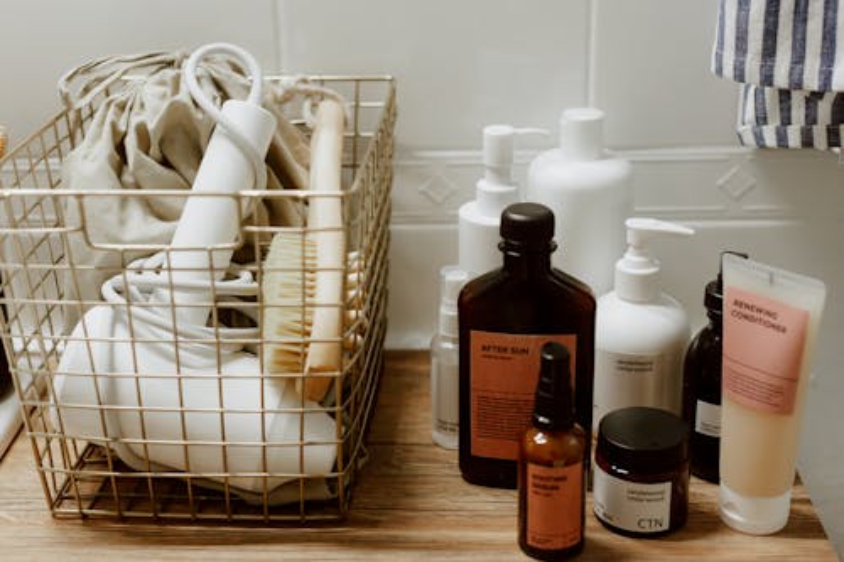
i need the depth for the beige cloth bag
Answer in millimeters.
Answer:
1207 mm from the camera.
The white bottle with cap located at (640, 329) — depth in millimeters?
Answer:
Roughly 1170 mm.
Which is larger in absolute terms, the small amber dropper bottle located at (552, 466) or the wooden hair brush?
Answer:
my pick is the wooden hair brush
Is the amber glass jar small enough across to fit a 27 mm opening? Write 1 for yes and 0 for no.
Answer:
0
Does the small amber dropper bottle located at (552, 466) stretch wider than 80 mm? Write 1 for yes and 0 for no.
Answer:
0
